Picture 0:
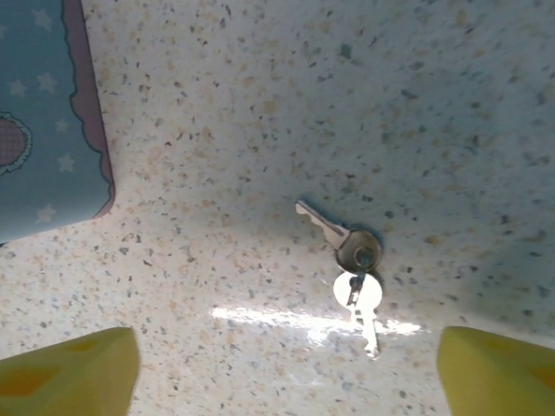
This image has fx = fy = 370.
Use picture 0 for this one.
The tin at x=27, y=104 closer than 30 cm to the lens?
yes
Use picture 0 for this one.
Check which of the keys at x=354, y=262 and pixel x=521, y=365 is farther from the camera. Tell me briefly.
The keys at x=354, y=262, I'd say.
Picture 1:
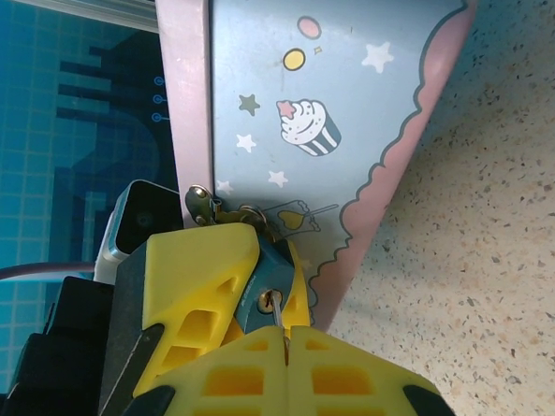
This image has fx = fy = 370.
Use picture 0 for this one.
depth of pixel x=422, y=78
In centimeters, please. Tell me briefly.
About 9.6 cm.
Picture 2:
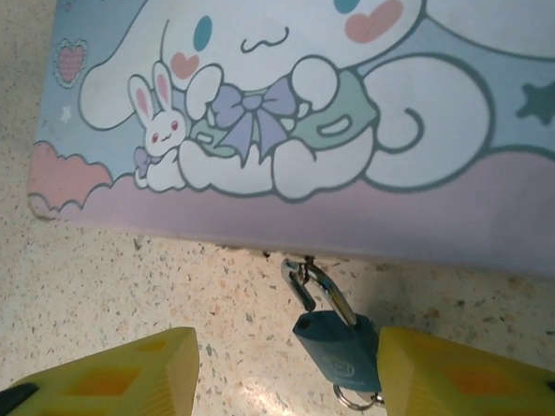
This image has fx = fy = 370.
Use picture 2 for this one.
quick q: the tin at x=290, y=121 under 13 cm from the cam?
yes
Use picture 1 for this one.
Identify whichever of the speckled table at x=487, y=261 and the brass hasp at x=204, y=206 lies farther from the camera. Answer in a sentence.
The speckled table is further.
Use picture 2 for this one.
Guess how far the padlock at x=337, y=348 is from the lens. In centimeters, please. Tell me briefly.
Maybe 10.2 cm.
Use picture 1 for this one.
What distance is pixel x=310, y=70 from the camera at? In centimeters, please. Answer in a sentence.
I'd estimate 9.0 cm.
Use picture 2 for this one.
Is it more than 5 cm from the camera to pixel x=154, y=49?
yes
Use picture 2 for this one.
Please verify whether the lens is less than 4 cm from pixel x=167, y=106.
no
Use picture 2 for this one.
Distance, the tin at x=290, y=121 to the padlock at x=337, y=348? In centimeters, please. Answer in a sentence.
It's about 6.8 cm.
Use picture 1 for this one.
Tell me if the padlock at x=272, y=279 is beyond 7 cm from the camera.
yes
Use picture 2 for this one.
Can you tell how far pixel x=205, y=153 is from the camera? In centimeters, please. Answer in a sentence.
It's about 7.5 cm away.
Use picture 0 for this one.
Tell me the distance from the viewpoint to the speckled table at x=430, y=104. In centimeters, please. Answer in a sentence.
It's 9.6 cm away.
